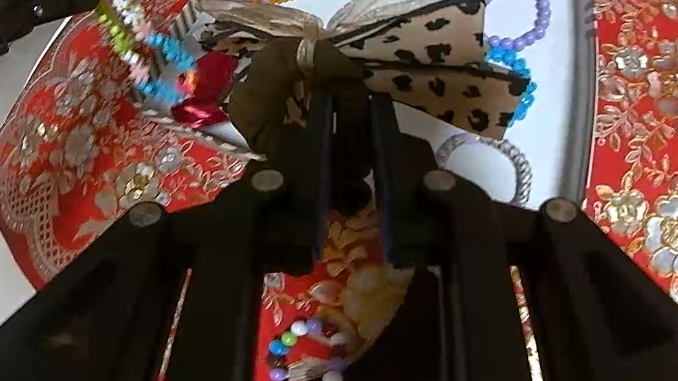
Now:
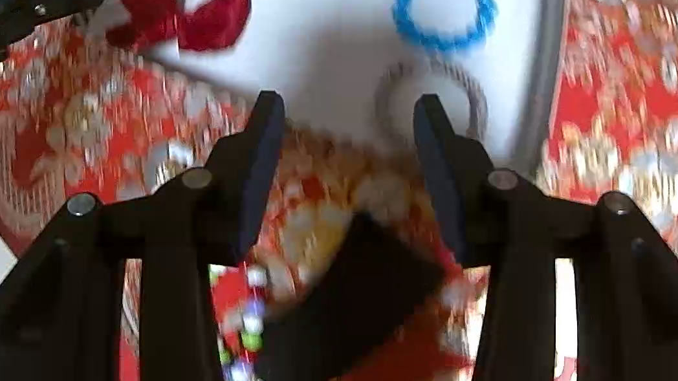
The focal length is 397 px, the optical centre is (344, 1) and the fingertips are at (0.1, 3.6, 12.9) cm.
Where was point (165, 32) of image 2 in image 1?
[226, 112]
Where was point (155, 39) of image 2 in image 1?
[217, 119]
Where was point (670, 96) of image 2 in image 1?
out of view
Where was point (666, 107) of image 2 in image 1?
out of view
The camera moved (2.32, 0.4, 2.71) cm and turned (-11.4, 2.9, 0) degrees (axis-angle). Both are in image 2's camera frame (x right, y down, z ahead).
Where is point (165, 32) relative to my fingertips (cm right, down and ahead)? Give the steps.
Match in image 1: (226, 112)
Lens distortion: too large to triangulate
Depth ≈ 24.7 cm
Right of the camera ≈ -12.0 cm
Down from the camera ≈ 2.0 cm
Offset = (right, down, depth) − fingertips = (-12.0, 2.0, 24.7) − (0.1, 3.6, 12.9) = (-12.1, -1.6, 11.8) cm
Is that point where the fingertips would close? no
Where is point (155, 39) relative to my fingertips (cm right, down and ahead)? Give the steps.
Match in image 1: (217, 119)
Lens distortion: too large to triangulate
Depth ≈ 24.5 cm
Right of the camera ≈ -12.7 cm
Down from the camera ≈ 2.6 cm
Offset = (right, down, depth) − fingertips = (-12.7, 2.6, 24.5) − (0.1, 3.6, 12.9) = (-12.8, -1.0, 11.6) cm
Is that point where the fingertips would close? no
